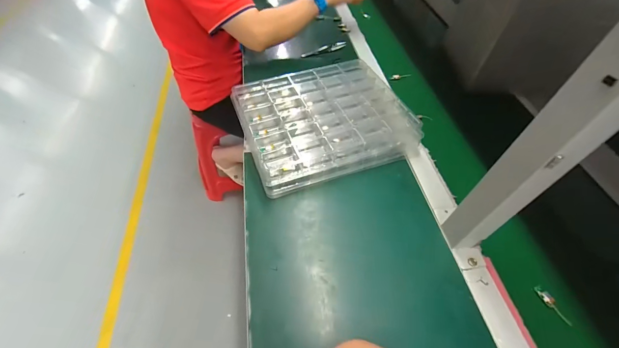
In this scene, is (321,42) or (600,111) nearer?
(600,111)

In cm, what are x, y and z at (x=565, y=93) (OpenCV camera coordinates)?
(21.9, -6.9, 24.3)

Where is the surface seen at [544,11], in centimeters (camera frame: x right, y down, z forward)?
(42.9, -29.6, 52.0)

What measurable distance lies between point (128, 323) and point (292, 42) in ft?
3.505

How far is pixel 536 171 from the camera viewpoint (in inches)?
10.99

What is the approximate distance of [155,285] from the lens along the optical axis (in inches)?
40.99

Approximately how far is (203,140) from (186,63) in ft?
1.038

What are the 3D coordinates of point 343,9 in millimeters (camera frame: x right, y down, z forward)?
(101, -494, 856)

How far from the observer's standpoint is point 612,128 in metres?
0.239

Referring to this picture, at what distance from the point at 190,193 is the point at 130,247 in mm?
310

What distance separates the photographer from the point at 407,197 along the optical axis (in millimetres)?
484

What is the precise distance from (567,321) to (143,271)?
1197mm

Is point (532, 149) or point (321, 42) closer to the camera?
point (532, 149)

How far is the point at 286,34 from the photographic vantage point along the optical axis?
27.14 inches

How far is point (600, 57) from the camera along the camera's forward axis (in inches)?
8.52

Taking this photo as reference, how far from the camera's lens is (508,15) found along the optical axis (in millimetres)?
556

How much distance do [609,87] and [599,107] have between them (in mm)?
15

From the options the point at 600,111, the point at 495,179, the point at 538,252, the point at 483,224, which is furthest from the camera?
the point at 538,252

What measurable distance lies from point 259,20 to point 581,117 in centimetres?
61.4

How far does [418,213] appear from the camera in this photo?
46.9 cm

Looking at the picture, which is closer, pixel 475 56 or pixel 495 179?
pixel 495 179

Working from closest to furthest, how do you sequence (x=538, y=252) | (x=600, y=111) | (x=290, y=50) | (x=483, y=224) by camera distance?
1. (x=600, y=111)
2. (x=483, y=224)
3. (x=538, y=252)
4. (x=290, y=50)

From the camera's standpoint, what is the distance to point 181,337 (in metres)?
0.956
